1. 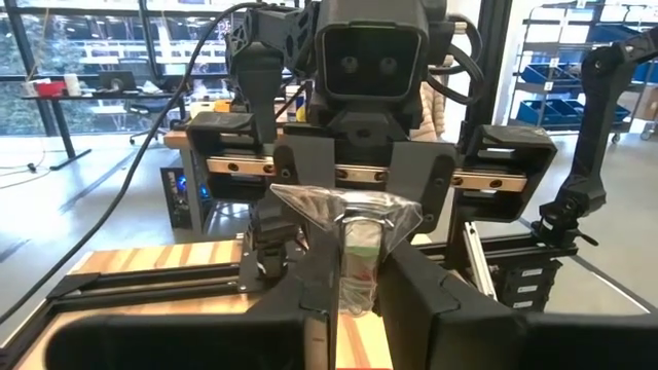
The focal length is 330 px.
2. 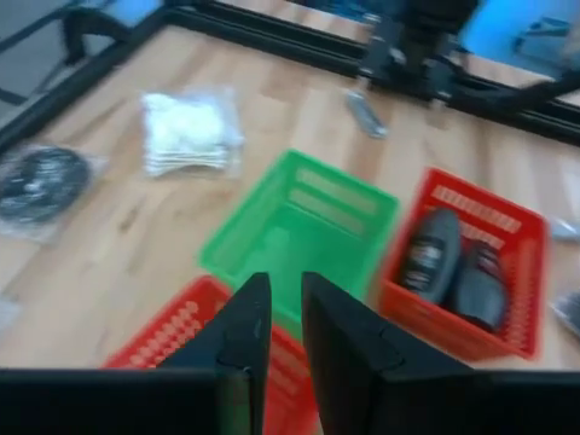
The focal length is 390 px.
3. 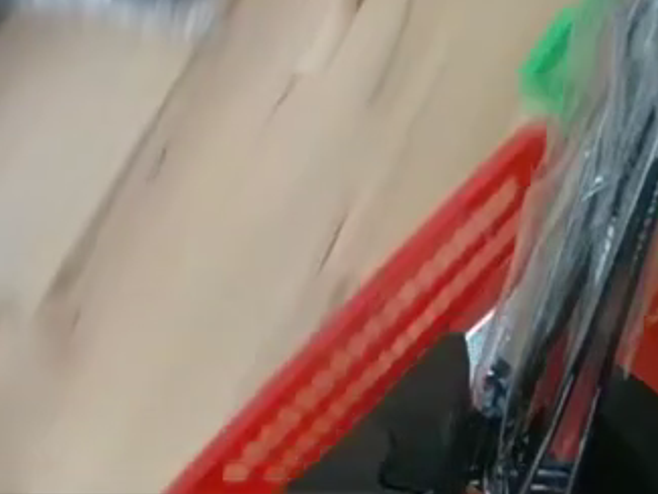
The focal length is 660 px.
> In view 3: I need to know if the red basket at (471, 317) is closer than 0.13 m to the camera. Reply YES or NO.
NO
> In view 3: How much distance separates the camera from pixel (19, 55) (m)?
Approximately 0.31 m
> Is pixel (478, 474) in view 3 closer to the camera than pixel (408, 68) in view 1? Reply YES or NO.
YES
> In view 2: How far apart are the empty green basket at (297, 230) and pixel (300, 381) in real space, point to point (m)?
Approximately 0.15 m
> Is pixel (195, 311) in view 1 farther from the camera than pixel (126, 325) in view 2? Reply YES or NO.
YES
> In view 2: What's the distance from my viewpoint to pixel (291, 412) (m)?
Approximately 0.27 m
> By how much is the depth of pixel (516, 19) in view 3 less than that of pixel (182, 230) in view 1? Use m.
2.20 m
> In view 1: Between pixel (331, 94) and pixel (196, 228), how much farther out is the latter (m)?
Approximately 1.89 m
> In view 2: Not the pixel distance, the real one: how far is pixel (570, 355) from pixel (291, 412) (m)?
Approximately 0.25 m
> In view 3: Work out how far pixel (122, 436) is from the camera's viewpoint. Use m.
Approximately 0.25 m
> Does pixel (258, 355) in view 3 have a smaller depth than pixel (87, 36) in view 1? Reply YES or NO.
YES
